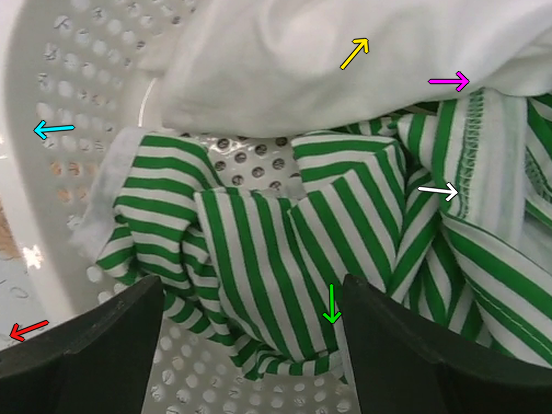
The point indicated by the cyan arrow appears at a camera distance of 16.3 cm.
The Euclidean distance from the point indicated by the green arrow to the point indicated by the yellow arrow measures 11.0 cm.
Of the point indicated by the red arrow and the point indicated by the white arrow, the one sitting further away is the point indicated by the red arrow.
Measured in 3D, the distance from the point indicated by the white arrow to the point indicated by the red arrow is 25.5 cm.
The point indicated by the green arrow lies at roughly 17.9 cm from the camera.
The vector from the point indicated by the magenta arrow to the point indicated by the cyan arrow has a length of 16.0 cm.
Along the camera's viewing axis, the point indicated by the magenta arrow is 15.5 cm out.
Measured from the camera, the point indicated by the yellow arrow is 16.0 cm away.
